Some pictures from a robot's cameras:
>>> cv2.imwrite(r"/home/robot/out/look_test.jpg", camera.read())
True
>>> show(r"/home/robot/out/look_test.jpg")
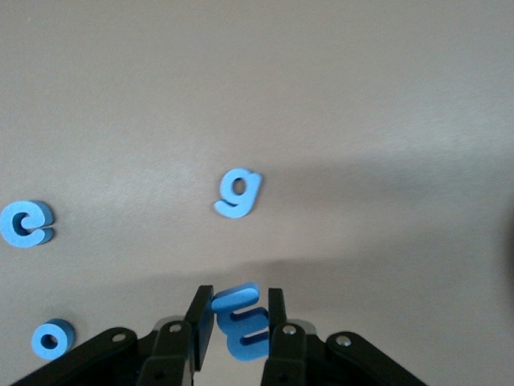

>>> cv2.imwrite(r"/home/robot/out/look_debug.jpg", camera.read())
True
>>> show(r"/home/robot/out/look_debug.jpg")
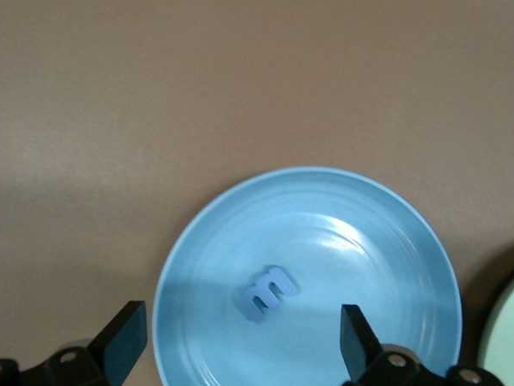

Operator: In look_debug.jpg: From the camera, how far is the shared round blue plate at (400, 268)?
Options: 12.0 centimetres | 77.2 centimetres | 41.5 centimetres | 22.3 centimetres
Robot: 22.3 centimetres
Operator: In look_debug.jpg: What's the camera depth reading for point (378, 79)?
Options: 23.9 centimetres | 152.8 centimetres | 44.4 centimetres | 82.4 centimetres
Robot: 23.9 centimetres
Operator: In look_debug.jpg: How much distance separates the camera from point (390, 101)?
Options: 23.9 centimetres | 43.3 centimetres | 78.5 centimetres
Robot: 23.9 centimetres
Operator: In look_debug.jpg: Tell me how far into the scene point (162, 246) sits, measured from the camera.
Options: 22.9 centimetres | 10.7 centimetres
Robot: 22.9 centimetres
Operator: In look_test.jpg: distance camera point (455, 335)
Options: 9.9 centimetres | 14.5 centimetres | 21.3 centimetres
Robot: 21.3 centimetres
